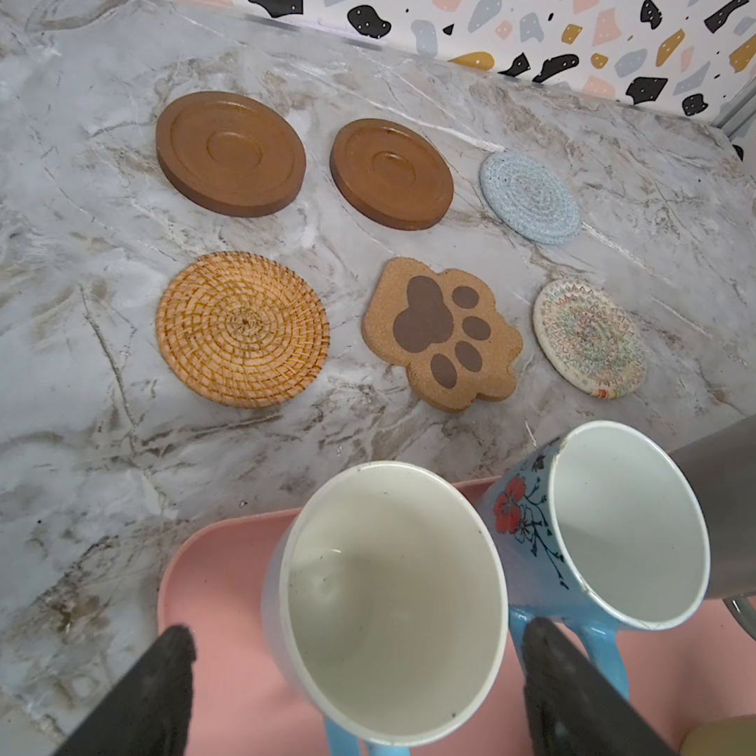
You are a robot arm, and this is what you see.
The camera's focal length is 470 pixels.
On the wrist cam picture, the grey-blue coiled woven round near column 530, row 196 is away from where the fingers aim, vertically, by 0.028 meters up.
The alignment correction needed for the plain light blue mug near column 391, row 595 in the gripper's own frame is 0.017 meters right and 0.107 meters down.
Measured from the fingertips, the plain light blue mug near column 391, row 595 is 0.148 meters away.
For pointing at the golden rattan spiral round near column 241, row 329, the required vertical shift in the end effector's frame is down.
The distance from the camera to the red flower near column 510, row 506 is 0.214 meters.
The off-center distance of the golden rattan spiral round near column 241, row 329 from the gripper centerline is 0.072 meters left.
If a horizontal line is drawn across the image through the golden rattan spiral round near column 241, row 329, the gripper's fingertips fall below it.
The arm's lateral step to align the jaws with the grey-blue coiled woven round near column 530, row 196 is 0.164 meters right.
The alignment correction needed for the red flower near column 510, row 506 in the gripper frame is 0.069 meters right and 0.057 meters down.
